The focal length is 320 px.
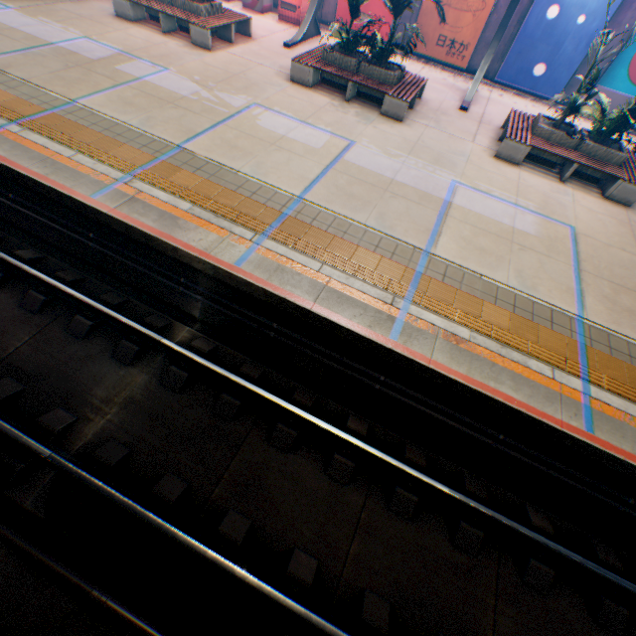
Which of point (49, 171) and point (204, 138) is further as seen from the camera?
point (204, 138)

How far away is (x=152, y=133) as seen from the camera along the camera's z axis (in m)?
7.25

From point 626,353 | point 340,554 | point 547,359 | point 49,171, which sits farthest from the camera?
point 49,171

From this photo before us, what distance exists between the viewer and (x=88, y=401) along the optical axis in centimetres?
488

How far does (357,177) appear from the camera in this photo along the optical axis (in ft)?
24.8

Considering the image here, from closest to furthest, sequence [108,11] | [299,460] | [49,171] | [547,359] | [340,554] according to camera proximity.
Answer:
[340,554] → [299,460] → [547,359] → [49,171] → [108,11]

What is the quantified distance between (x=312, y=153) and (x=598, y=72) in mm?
7917

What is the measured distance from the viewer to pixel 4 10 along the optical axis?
10.1 meters

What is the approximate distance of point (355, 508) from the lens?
182 inches

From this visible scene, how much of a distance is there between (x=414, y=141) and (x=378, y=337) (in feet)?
23.5

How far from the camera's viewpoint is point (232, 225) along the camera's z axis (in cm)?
591

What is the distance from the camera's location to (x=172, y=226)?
18.6 ft

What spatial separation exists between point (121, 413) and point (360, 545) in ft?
13.0

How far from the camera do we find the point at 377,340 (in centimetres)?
491

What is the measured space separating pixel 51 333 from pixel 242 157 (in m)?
5.19

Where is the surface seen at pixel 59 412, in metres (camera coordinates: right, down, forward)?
(-3.80, 1.39, 4.66)

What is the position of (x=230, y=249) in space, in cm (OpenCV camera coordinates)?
(-153, -119, 555)

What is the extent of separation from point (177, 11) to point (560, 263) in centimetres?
1427

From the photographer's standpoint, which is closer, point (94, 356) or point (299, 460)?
point (299, 460)

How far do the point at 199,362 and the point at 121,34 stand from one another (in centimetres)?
1223

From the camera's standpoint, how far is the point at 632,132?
41.9 feet

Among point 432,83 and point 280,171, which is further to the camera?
point 432,83

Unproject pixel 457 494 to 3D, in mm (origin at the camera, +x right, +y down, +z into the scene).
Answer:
(2019, 2550, 4598)
